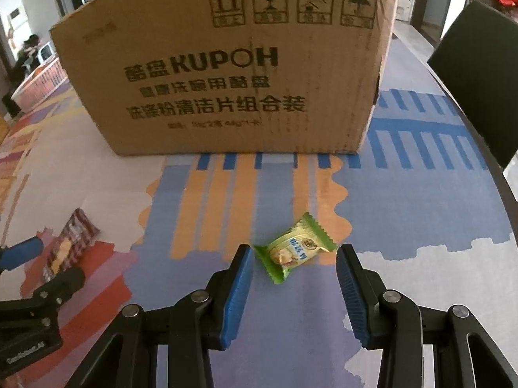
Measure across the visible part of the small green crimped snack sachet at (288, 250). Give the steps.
True size ~ 4.2 cm
Edges: (264, 266), (323, 229)
Apparent size = sqrt((323 - 264)**2 + (266 - 229)**2) = 70 px
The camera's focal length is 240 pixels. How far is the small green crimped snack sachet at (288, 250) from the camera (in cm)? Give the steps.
Depth = focal length * true size / apparent size = 240 * 4.2 / 70 = 14.4 cm
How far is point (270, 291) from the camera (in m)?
0.134
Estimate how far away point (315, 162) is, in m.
0.187
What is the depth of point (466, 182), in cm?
17.5
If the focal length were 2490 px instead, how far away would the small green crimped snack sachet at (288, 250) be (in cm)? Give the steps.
Depth = focal length * true size / apparent size = 2490 * 4.2 / 70 = 149.4 cm
